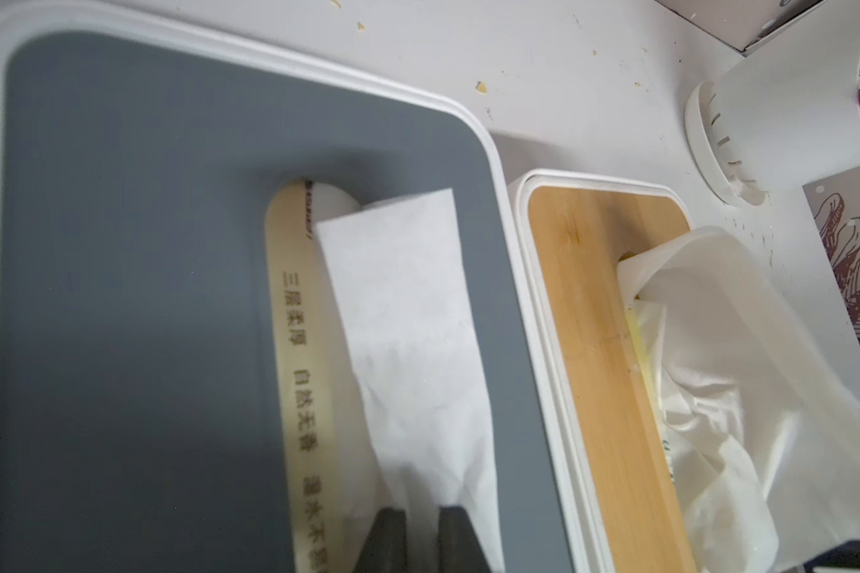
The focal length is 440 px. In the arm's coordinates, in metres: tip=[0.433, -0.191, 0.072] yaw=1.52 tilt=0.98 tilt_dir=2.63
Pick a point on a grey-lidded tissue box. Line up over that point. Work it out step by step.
Grey-lidded tissue box: at (113, 304)
Where the gripper would land: (424, 524)
Error right in the image ≈ -0.066 m
Error up in the image ≈ 0.040 m
Image right, in the arm's axes = (cos(yaw), sin(yaw)) = (cos(1.52), sin(1.52)) = (0.051, 0.999)
Image up, in the arm's axes = (-sin(yaw), cos(yaw)) = (-0.999, 0.051)
Move = error right * image right + error up * image up = -0.066 * (0.051, 0.999) + 0.040 * (-0.999, 0.051) = (-0.043, -0.064) m
Target = tip + move = (0.433, -0.191) + (-0.043, -0.064) = (0.390, -0.255) m
Distance to move = sqrt((-0.043)^2 + (-0.064)^2) = 0.077 m
Already lined up (within 0.02 m)? 0.077 >= 0.02, so no
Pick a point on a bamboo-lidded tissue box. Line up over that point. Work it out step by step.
Bamboo-lidded tissue box: at (583, 316)
Where the gripper would land: (424, 524)
Error right in the image ≈ 0.066 m
Error up in the image ≈ 0.055 m
Image right, in the arm's axes = (cos(yaw), sin(yaw)) = (cos(1.52), sin(1.52)) = (0.051, 0.999)
Image up, in the arm's axes = (-sin(yaw), cos(yaw)) = (-0.999, 0.051)
Move = error right * image right + error up * image up = 0.066 * (0.051, 0.999) + 0.055 * (-0.999, 0.051) = (-0.052, 0.069) m
Target = tip + move = (0.433, -0.191) + (-0.052, 0.069) = (0.381, -0.122) m
Distance to move = sqrt((-0.052)^2 + 0.069^2) = 0.086 m
Already lined up (within 0.02 m)? 0.086 >= 0.02, so no
